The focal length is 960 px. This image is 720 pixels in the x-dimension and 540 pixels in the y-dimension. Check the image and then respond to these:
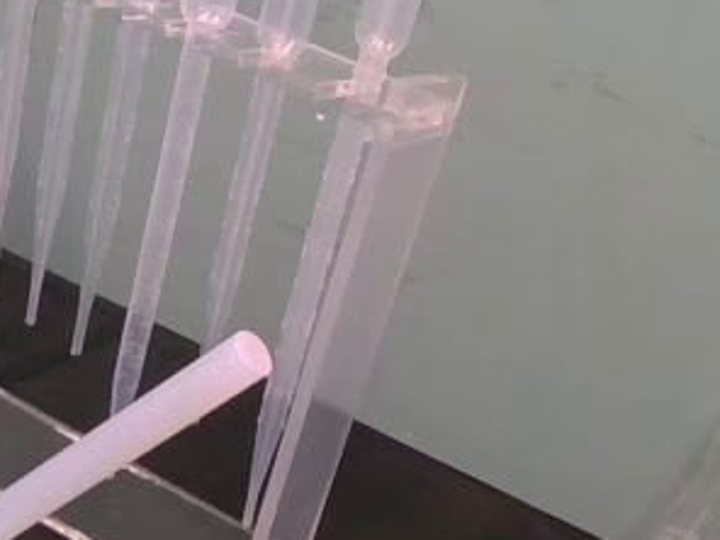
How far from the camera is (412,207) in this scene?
0.919 ft

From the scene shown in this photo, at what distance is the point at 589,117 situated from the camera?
631 mm

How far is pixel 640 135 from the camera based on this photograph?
24.28 inches

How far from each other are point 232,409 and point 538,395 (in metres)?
0.32

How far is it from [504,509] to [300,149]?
38.4cm

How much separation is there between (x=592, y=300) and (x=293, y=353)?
413mm

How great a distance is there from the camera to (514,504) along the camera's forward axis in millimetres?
426

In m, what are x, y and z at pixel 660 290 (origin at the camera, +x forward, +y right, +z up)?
(0.634, 0.203, -0.014)

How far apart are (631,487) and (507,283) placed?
174 mm

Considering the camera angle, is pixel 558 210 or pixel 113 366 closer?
pixel 113 366

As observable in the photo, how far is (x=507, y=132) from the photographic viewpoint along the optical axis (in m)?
0.66

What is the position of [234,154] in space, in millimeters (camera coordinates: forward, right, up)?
(756, -94, 87)

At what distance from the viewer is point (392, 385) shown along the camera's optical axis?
0.75 metres

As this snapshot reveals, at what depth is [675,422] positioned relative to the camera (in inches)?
25.52

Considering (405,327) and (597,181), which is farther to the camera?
(405,327)

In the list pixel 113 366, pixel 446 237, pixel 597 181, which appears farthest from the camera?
pixel 446 237

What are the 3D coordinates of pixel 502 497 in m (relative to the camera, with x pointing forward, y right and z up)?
(0.429, 0.065, -0.104)

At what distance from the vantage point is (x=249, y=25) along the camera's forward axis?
269 millimetres

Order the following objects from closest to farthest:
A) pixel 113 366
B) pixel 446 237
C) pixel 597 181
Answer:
1. pixel 113 366
2. pixel 597 181
3. pixel 446 237

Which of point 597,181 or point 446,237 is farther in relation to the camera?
point 446,237

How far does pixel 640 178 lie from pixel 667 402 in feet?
0.52

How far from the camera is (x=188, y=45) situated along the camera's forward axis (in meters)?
0.27

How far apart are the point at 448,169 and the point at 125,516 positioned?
40.6 cm
